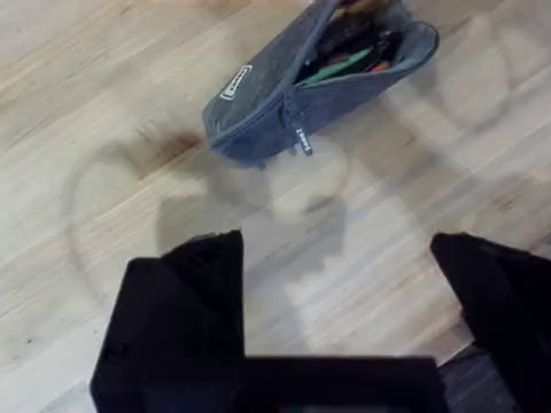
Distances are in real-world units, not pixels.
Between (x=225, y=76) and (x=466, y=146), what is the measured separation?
280 millimetres

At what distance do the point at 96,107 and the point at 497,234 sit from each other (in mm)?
460

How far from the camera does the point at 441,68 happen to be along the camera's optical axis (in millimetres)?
475

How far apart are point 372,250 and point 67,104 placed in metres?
0.349

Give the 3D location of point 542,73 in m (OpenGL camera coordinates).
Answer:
(0.304, 0.151, -0.503)

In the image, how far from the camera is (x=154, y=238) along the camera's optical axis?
416mm

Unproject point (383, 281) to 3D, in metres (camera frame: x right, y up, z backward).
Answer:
(0.120, -0.083, -0.473)

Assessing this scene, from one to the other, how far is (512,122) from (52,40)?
0.498 meters

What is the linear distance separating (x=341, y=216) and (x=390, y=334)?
146 millimetres

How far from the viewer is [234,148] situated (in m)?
0.383

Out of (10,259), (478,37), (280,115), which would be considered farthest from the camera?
(478,37)

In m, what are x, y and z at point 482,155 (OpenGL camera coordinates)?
(0.233, 0.058, -0.492)

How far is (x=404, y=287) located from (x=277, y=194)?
18.0 centimetres

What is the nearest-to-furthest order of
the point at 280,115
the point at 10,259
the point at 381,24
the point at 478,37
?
the point at 280,115 → the point at 10,259 → the point at 381,24 → the point at 478,37

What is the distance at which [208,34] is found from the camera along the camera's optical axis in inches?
16.46

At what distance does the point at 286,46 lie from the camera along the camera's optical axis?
0.358m

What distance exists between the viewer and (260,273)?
442mm

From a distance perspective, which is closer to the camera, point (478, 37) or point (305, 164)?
point (305, 164)

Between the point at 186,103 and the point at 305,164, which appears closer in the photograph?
the point at 186,103

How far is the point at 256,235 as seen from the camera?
43.9 cm

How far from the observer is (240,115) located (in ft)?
1.177

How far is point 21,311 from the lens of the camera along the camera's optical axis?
391 mm

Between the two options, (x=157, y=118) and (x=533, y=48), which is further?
(x=533, y=48)
